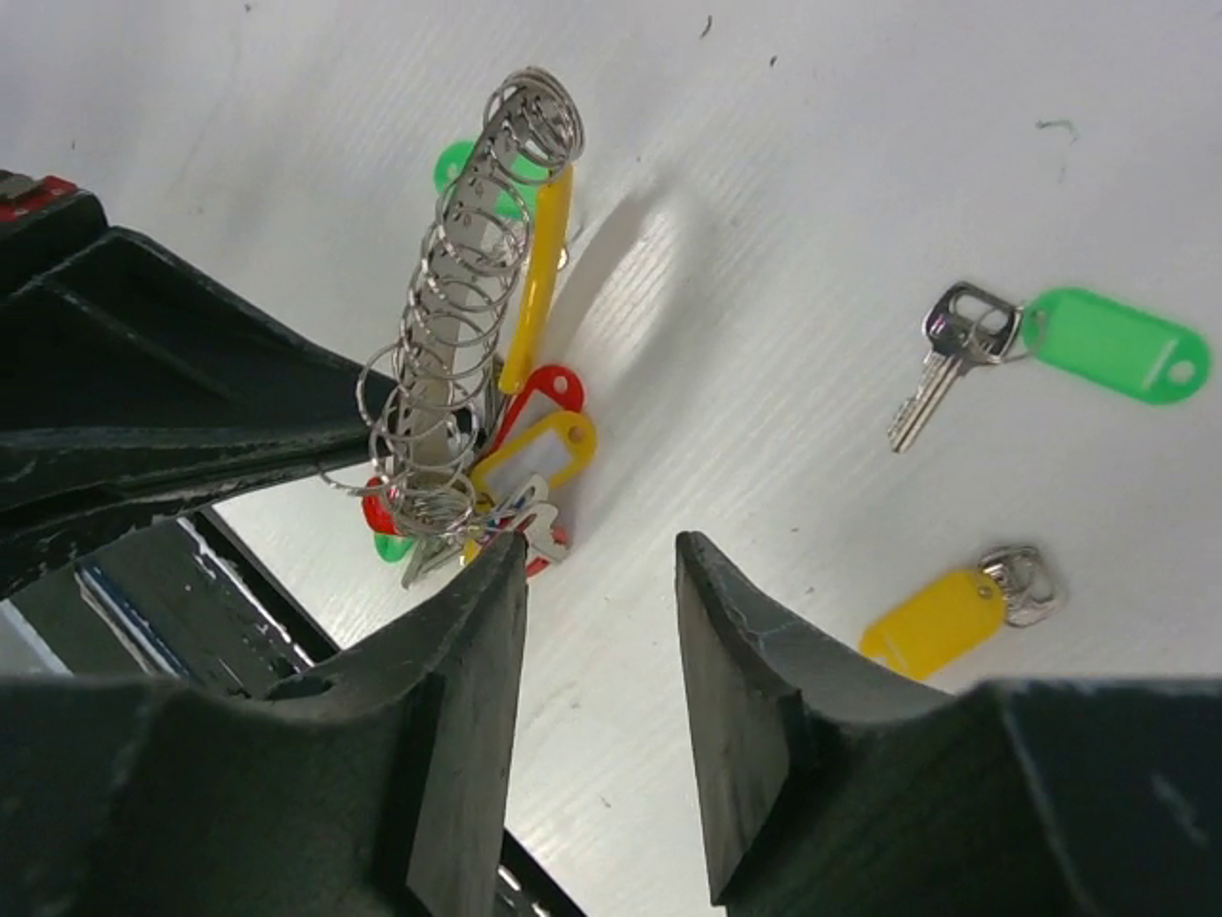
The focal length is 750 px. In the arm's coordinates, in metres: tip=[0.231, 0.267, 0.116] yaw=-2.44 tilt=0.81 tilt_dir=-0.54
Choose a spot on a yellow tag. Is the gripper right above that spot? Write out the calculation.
Yellow tag: pixel (957, 612)
Going straight down, the gripper lands at: (707, 471)
Gap right in the image ≈ 0.078 m
Gap up in the image ≈ -0.038 m
Image right, in the arm's axes = (cos(yaw), sin(yaw)) = (cos(-2.44), sin(-2.44)) = (-0.764, -0.645)
Image up, in the arm's axes = (-sin(yaw), cos(yaw)) = (0.645, -0.764)
Move = gap right * image right + gap up * image up = 0.078 * (-0.764, -0.645) + (-0.038) * (0.645, -0.764) = (-0.084, -0.021) m
Goal = tip + move = (0.231, 0.267) + (-0.084, -0.021) = (0.147, 0.246) m
Length of the move = sqrt((-0.084)^2 + (-0.021)^2) = 0.087 m
Lined up (within 0.02 m)? 0.087 >= 0.02, so no
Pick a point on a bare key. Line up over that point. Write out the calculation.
Bare key: pixel (965, 344)
Going straight down, the gripper lands at: (707, 471)
Gap right in the image ≈ 0.076 m
Gap up in the image ≈ 0.040 m
Image right, in the arm's axes = (cos(yaw), sin(yaw)) = (cos(-2.44), sin(-2.44)) = (-0.764, -0.645)
Image up, in the arm's axes = (-sin(yaw), cos(yaw)) = (0.645, -0.764)
Move = gap right * image right + gap up * image up = 0.076 * (-0.764, -0.645) + 0.040 * (0.645, -0.764) = (-0.032, -0.080) m
Goal = tip + move = (0.231, 0.267) + (-0.032, -0.080) = (0.199, 0.187) m
Length of the move = sqrt((-0.032)^2 + (-0.080)^2) = 0.086 m
Lined up before moving (within 0.02 m)? 0.086 >= 0.02, so no
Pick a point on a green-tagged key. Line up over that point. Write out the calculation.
Green-tagged key: pixel (1148, 358)
Going straight down, the gripper lands at: (707, 471)
Gap right in the image ≈ 0.123 m
Gap up in the image ≈ 0.037 m
Image right, in the arm's axes = (cos(yaw), sin(yaw)) = (cos(-2.44), sin(-2.44)) = (-0.764, -0.645)
Image up, in the arm's axes = (-sin(yaw), cos(yaw)) = (0.645, -0.764)
Move = gap right * image right + gap up * image up = 0.123 * (-0.764, -0.645) + 0.037 * (0.645, -0.764) = (-0.070, -0.108) m
Goal = tip + move = (0.231, 0.267) + (-0.070, -0.108) = (0.161, 0.159) m
Length of the move = sqrt((-0.070)^2 + (-0.108)^2) = 0.129 m
Lined up before moving (within 0.02 m)? 0.129 >= 0.02, so no
